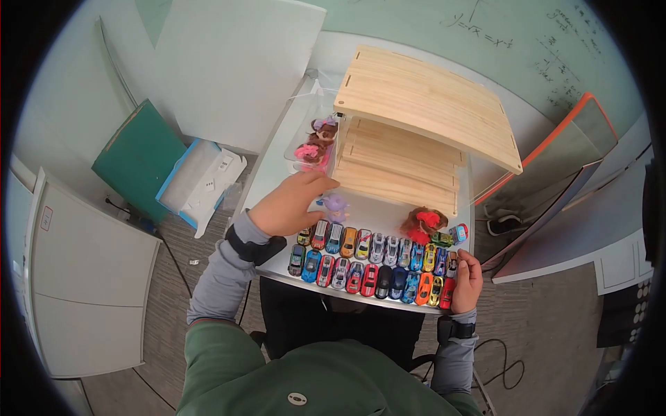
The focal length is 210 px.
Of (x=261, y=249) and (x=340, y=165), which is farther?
(x=340, y=165)

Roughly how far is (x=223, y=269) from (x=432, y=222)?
373 mm

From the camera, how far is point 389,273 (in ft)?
1.386

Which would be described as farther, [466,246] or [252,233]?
[466,246]

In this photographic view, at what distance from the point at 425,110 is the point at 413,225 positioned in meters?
0.255

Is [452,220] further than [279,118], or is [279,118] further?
[279,118]

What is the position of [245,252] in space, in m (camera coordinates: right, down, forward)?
(-0.134, 0.059, 0.299)

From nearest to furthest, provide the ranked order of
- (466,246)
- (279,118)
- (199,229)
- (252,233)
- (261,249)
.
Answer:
(252,233) < (261,249) < (466,246) < (279,118) < (199,229)

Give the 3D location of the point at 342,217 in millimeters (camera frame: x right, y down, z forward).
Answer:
(17, 9, 453)

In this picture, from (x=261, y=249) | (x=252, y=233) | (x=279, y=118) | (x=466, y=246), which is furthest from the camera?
(x=279, y=118)

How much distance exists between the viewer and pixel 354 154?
0.470m

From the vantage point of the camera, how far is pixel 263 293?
53.8cm

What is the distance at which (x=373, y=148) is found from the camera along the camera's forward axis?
1.549ft

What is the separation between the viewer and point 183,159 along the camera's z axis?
3.560 feet

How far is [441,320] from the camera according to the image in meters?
0.376

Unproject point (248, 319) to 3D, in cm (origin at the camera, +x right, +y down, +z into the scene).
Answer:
(-45.3, 56.3, 96.2)

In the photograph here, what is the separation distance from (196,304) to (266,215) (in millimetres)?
200

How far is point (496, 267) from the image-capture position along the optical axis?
1.110m

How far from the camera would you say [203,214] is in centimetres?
114.6

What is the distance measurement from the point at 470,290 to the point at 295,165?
45.9 cm

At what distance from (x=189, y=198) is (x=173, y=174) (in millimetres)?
199

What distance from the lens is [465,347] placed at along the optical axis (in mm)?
326

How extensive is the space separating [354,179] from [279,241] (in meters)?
0.239
